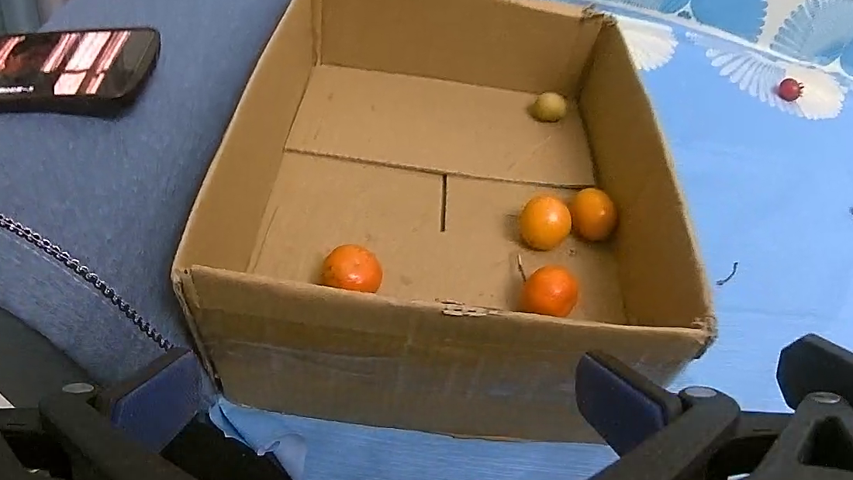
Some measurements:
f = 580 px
Measuring how far the phone is from the orange seen at (544, 219), with the tape's end hooked on the orange seen at (544, 219), which way does the tape run across the photo: right or left? left
Under the convention that brightness falls off with distance from the lens in a depth image, which object shows up more brightly, the small yellow-green fruit seen at (548, 108) or the phone? the phone
If a list named the cardboard box seen at (385, 129) as the compact one and the orange seen at (544, 219) as the bulky one, would the list contain an error? yes
Splitting the image down the middle, would the left piece hold less or more of the phone than the right piece? more
If a level laser beam moves upward across the image from its bottom, which of the orange seen at (544, 219) or the small yellow-green fruit seen at (548, 108) does it cross first? the orange
If the items were listed from top to bottom as they appear in the image, would the orange seen at (544, 219) come after the phone? yes
